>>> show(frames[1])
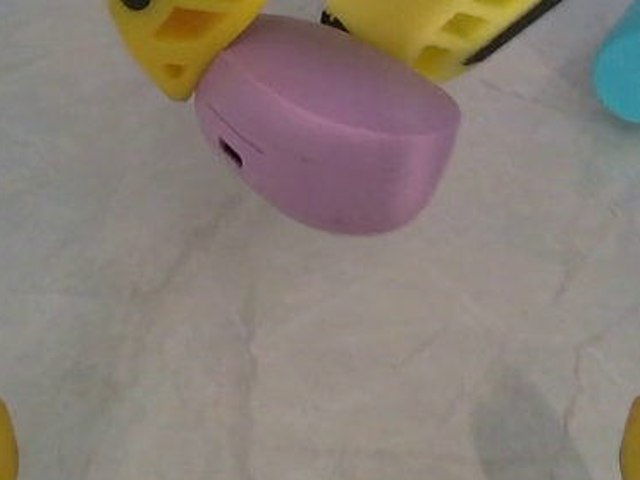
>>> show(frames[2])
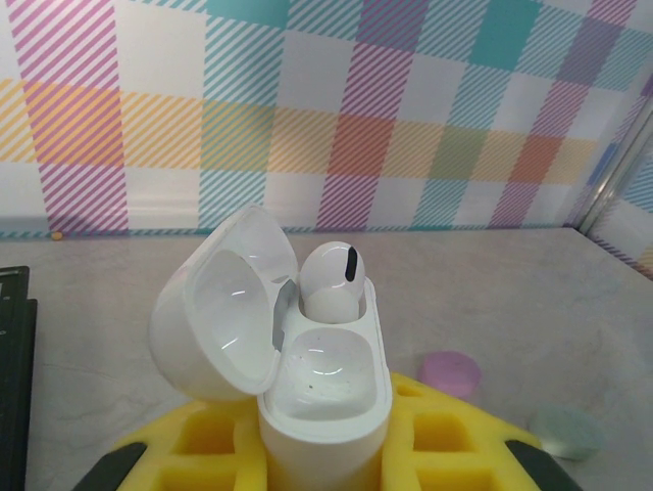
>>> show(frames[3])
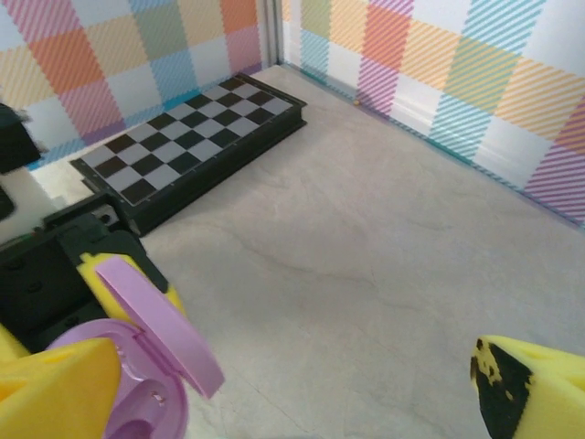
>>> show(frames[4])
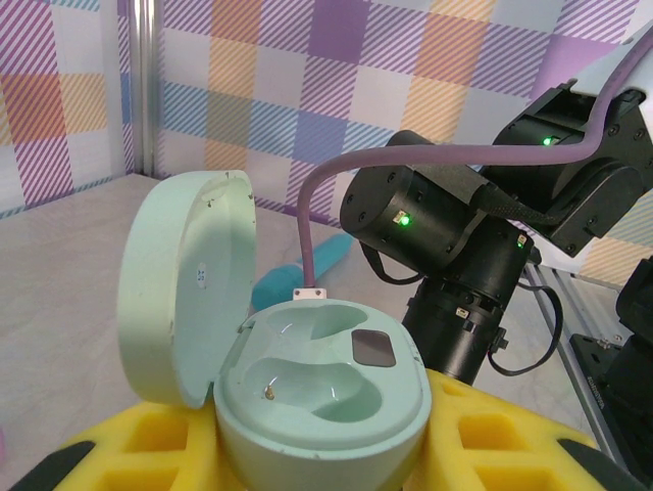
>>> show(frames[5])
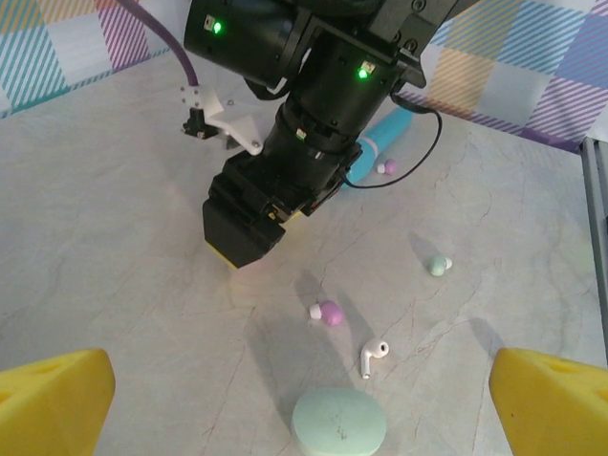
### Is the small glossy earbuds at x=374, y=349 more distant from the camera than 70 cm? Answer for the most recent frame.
No.

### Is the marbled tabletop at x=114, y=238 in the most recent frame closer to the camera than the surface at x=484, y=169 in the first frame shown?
No.

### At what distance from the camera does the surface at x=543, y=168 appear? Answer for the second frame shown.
About 72.8 cm.

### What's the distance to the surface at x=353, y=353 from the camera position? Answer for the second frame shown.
About 7.1 cm.

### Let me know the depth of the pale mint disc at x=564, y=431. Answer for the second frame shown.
About 34.3 cm.

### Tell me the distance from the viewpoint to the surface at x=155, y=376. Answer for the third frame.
About 12.3 cm.

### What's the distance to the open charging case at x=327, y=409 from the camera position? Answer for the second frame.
About 5.9 cm.

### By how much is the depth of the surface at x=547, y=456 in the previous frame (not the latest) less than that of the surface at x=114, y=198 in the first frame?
18.0 cm.

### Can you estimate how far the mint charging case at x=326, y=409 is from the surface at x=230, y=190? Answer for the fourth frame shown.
About 5.3 cm.

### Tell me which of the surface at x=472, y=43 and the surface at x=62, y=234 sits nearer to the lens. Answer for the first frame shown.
The surface at x=472, y=43.

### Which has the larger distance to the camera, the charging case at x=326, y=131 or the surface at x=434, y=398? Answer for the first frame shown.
The surface at x=434, y=398.

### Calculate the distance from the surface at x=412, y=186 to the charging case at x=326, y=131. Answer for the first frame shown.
About 1.8 cm.

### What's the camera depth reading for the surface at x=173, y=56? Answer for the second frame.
About 43.3 cm.

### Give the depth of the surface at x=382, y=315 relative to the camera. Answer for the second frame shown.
About 46.5 cm.

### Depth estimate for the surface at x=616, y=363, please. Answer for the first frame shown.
About 18.7 cm.

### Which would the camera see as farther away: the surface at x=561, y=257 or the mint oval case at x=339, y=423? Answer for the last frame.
The surface at x=561, y=257.

